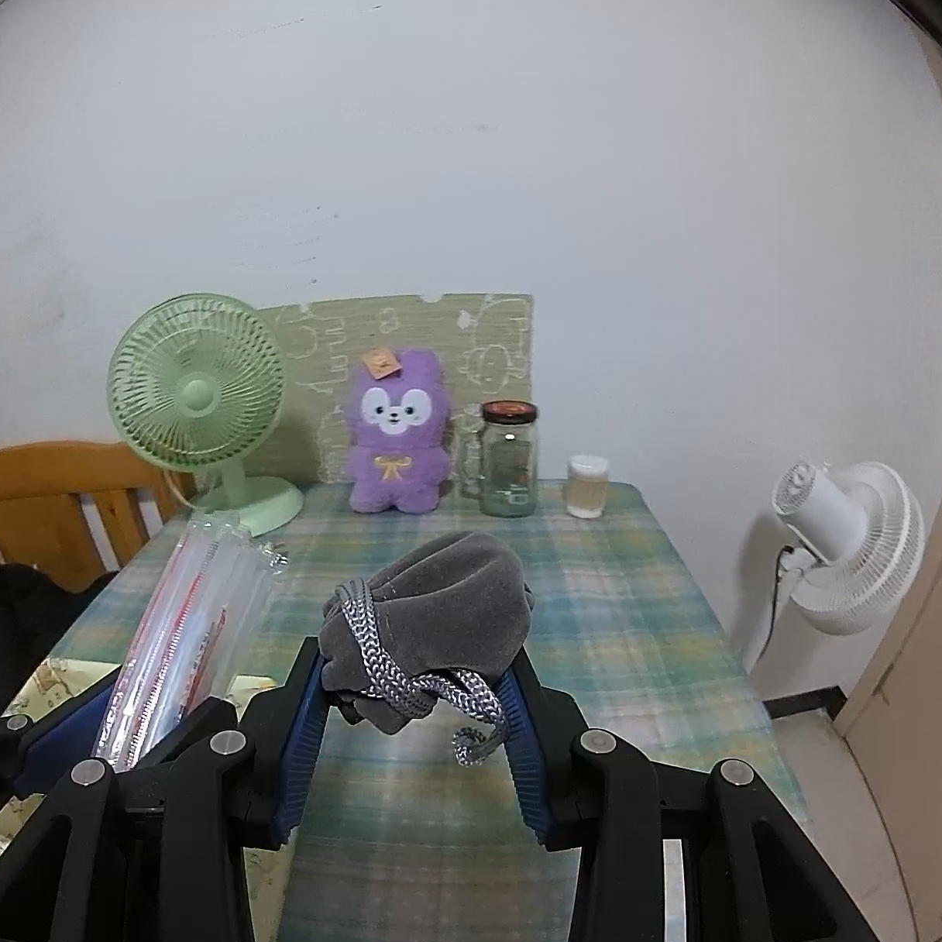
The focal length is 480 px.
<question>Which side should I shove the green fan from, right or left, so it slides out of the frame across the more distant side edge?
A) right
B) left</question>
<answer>B) left</answer>
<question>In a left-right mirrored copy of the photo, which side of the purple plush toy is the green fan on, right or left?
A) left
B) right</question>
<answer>B) right</answer>
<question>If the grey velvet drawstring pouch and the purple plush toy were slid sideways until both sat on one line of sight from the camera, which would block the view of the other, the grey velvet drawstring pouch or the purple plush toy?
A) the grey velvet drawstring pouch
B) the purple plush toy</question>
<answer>A) the grey velvet drawstring pouch</answer>
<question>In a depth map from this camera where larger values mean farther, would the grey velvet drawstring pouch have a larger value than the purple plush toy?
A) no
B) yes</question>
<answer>A) no</answer>
